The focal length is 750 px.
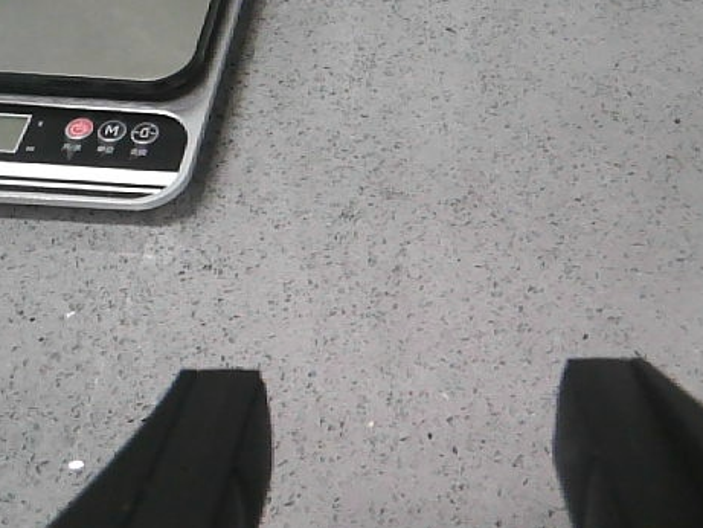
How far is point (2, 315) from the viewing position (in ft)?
1.033

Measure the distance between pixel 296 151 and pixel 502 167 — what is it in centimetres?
9.8

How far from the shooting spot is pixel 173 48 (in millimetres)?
345

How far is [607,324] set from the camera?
0.992ft

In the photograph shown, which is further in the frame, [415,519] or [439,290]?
[439,290]

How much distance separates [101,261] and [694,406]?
275 mm

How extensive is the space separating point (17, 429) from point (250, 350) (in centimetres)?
8.7

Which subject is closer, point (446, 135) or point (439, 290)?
point (439, 290)

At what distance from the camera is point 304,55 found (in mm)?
391

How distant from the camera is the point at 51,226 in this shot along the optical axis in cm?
33.7

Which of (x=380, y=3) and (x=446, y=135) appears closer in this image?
(x=446, y=135)

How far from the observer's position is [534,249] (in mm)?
322

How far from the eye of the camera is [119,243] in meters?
0.332

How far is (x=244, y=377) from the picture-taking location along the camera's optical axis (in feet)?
0.393

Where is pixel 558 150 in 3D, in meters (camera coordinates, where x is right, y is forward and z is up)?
(0.099, 0.352, 0.054)

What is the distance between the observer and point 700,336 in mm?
298

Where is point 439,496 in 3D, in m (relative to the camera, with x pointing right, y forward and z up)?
(0.031, 0.270, -0.081)

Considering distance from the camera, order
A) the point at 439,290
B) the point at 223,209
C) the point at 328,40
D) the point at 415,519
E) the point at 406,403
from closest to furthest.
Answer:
the point at 415,519 → the point at 406,403 → the point at 439,290 → the point at 223,209 → the point at 328,40

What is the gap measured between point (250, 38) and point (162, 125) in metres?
0.090

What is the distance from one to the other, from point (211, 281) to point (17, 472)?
97 mm

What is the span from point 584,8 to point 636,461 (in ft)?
1.221

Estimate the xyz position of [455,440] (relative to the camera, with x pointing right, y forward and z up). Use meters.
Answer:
(0.038, 0.280, -0.065)

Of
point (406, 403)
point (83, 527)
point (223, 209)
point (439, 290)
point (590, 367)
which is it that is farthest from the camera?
point (223, 209)
